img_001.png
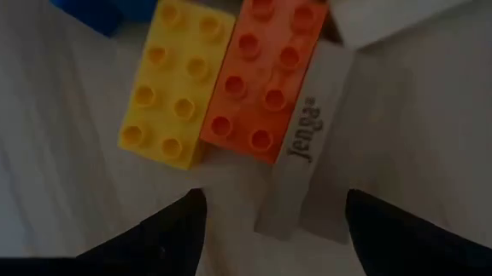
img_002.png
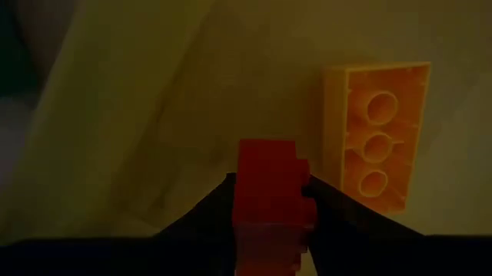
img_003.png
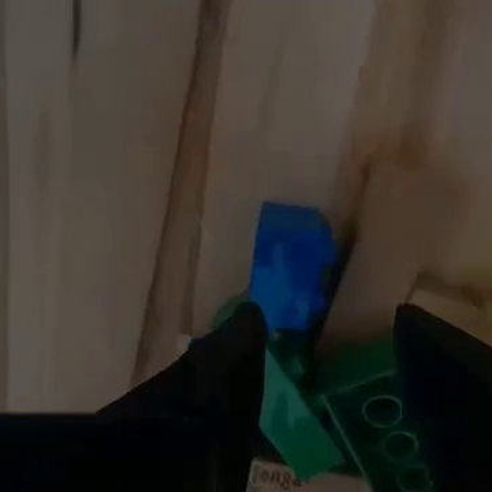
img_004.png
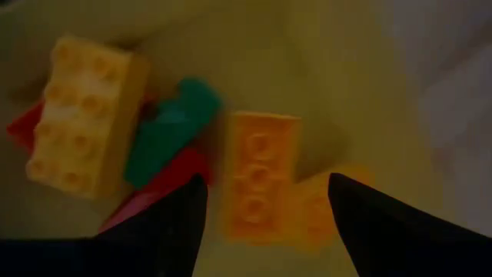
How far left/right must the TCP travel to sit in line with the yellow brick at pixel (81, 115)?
Left by 79 mm
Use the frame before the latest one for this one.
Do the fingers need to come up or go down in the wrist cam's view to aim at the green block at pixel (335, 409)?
Down
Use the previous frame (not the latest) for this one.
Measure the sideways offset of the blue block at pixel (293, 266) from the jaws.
Left by 11 mm
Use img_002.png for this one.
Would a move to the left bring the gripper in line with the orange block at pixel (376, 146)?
No
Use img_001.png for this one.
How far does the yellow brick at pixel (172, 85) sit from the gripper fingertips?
63 mm
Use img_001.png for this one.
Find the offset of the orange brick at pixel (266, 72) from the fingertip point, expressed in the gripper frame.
Left by 6 mm / up by 49 mm / forward by 14 mm
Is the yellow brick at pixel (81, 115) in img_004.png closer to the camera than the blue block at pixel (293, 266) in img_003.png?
Yes
